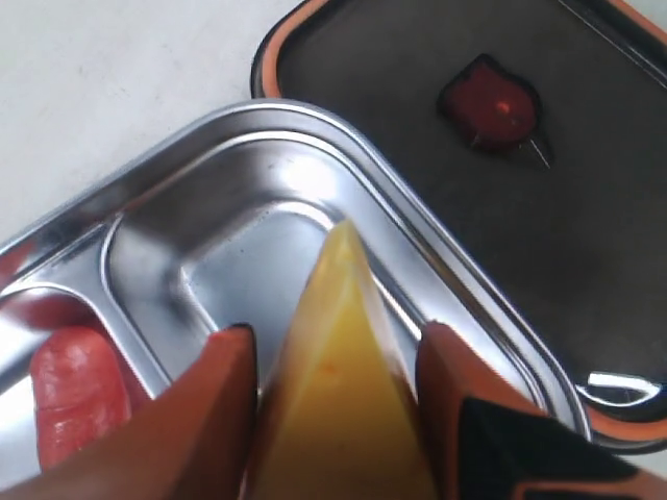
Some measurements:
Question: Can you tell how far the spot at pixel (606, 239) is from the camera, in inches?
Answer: 8.0in.

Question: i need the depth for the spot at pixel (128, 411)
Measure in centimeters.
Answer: 17.2cm.

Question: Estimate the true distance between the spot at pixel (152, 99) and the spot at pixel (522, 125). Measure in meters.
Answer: 0.157m.

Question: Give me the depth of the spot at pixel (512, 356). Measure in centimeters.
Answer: 14.6cm.

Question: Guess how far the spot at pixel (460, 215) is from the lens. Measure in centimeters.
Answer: 20.7cm.

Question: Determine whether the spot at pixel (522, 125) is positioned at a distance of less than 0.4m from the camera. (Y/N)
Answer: Y.

